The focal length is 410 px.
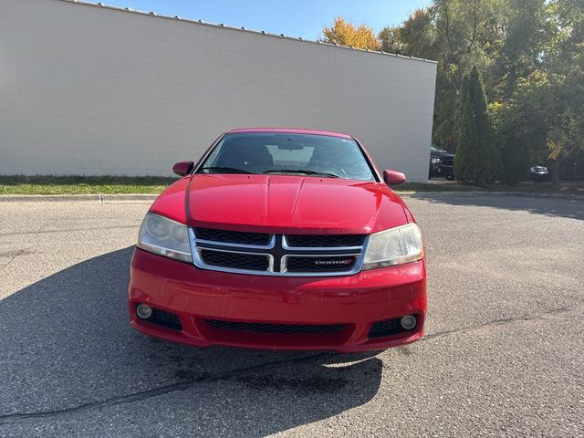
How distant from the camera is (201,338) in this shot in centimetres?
226

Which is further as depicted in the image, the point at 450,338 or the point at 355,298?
the point at 450,338

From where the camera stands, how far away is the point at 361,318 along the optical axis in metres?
2.24

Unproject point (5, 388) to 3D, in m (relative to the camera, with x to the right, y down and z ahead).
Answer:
(-1.59, 0.94, 2.29)

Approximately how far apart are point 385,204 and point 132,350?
195 cm

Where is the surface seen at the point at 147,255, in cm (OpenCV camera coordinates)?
(-85, 22, 243)

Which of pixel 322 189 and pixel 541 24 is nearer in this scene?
pixel 322 189

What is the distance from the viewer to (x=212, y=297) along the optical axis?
2.20 m

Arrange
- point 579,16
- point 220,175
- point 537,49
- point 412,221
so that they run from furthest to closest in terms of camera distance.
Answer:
point 537,49 → point 579,16 → point 220,175 → point 412,221

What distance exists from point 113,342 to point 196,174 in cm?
143

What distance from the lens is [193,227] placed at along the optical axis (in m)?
2.39

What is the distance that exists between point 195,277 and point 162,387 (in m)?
0.70

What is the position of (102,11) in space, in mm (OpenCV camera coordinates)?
(-4983, -5464, 10852)

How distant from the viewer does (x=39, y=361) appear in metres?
2.57

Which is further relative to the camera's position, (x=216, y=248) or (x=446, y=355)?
(x=446, y=355)

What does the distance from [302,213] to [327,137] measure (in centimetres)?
190

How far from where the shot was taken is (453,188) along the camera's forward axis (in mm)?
14945

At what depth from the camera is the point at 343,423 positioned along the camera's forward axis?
7.01 ft

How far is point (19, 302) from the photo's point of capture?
3.47 metres

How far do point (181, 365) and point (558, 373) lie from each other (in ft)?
8.07

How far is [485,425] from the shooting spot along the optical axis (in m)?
2.17

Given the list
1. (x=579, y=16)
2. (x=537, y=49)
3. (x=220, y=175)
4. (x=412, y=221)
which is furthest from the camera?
(x=537, y=49)

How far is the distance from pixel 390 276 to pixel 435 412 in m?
0.78
